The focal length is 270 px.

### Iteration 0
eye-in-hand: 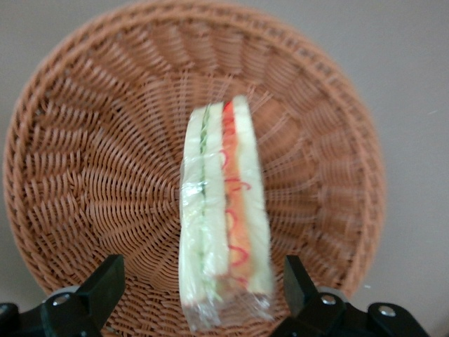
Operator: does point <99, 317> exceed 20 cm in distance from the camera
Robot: no
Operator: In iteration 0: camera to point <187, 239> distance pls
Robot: 15.0 cm

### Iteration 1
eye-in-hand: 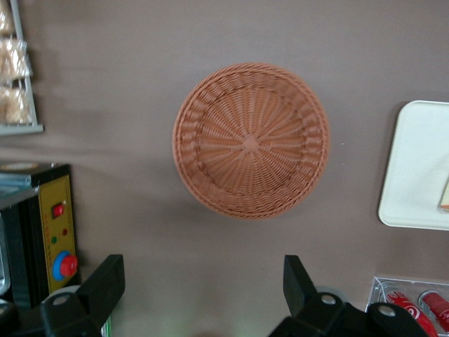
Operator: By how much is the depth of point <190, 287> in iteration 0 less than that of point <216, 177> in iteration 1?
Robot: 42.6 cm
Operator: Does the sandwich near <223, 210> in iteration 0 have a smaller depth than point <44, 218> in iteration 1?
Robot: yes
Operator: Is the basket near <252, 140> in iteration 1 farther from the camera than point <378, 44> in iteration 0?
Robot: yes
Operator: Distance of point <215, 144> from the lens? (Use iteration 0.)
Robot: 18.7 cm
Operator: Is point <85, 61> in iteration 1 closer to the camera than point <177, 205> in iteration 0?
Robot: no
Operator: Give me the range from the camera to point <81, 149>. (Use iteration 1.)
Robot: 57.6 cm
